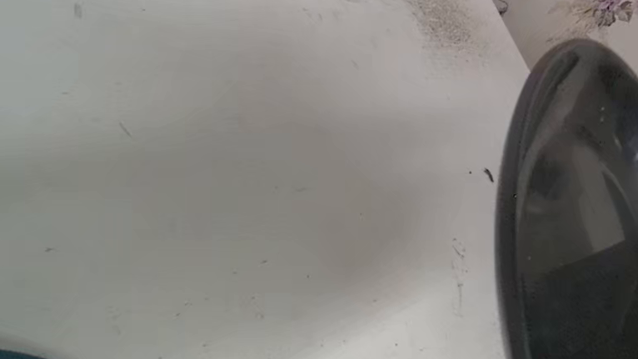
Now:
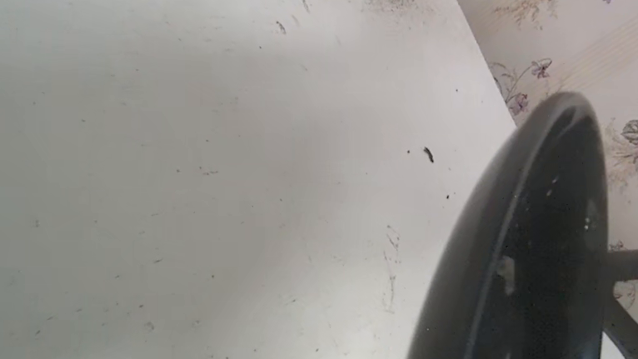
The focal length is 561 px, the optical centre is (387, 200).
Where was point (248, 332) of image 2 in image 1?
[338, 325]
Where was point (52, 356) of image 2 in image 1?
[189, 333]
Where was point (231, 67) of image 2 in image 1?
[316, 100]
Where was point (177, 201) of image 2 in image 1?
[278, 212]
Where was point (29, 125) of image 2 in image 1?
[165, 150]
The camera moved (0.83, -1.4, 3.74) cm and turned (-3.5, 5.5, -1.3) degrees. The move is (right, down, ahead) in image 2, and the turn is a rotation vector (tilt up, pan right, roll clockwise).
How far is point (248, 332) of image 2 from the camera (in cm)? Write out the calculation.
In image 1: (338, 325)
Lens distortion: small, but non-square pixels can throw off triangulation
Depth by eye ≈ 25.5 cm
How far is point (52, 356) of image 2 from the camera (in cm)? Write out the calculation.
In image 1: (189, 333)
Lens distortion: small, but non-square pixels can throw off triangulation
Depth by eye ≈ 19.3 cm
